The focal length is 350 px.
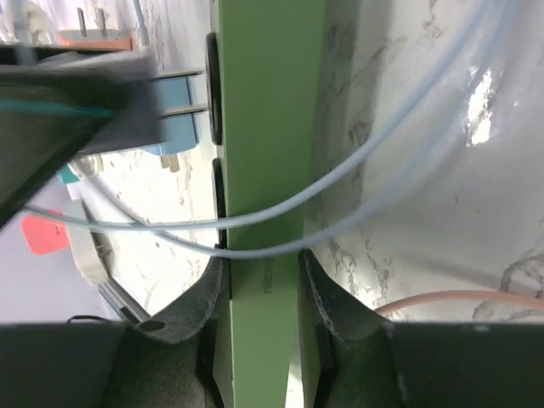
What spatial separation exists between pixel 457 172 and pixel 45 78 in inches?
4.60

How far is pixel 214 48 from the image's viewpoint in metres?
0.104

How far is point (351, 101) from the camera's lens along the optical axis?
0.405 feet

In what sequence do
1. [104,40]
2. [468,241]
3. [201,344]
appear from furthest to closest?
1. [104,40]
2. [468,241]
3. [201,344]

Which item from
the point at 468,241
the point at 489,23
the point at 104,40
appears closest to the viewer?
the point at 489,23

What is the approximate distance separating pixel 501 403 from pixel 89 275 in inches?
24.91

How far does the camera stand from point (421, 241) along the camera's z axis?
12.0cm

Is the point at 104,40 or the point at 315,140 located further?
the point at 104,40

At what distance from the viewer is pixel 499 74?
88 mm

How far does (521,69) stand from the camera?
0.275ft

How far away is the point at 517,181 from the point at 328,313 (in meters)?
0.062

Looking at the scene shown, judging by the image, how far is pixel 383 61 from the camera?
110 mm

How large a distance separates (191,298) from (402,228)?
77 millimetres

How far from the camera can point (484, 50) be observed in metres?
0.088

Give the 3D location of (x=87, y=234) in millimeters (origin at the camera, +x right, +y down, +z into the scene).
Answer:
(-287, 47, 547)

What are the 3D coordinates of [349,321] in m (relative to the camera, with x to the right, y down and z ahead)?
(0.016, 0.025, 0.074)

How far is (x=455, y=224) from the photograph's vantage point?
10.9 centimetres

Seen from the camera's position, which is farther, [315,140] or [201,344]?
[315,140]

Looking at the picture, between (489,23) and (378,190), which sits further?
(378,190)

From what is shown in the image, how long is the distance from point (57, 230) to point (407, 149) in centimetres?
59.5

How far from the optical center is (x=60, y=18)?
34.7 centimetres

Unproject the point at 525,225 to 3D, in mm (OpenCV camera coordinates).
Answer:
(69, 6, 94)

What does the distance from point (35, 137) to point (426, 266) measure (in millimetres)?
128
